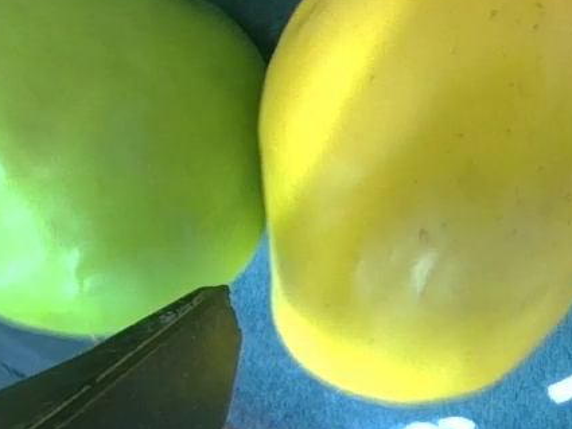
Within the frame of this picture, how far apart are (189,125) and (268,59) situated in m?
0.04

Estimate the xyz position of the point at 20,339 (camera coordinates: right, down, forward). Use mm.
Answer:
(-96, 47, 352)

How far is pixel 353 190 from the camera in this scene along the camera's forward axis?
13.6cm

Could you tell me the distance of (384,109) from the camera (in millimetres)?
131

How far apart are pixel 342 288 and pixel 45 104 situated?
0.185 feet

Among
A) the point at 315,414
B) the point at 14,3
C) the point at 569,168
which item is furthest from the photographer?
the point at 315,414

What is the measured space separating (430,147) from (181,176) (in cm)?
4.8

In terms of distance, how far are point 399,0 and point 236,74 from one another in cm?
4.8

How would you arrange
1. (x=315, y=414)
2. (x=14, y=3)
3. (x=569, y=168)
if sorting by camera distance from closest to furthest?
(x=569, y=168), (x=14, y=3), (x=315, y=414)

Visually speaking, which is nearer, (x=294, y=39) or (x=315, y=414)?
(x=294, y=39)

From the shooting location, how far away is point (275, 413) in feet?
0.86

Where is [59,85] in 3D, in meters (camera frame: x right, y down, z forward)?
(-0.036, -0.021, 0.151)

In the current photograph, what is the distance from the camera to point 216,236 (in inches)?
6.45

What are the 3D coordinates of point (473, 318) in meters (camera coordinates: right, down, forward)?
(0.031, 0.017, 0.140)

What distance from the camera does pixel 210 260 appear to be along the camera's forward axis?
16.4cm

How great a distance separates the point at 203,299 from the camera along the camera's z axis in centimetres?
14.2

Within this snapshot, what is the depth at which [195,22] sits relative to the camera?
170 millimetres

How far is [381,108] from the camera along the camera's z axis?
13.1 centimetres

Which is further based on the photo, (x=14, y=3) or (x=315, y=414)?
(x=315, y=414)

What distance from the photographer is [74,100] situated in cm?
15.1

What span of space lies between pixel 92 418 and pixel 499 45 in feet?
0.24

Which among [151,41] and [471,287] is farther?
[151,41]
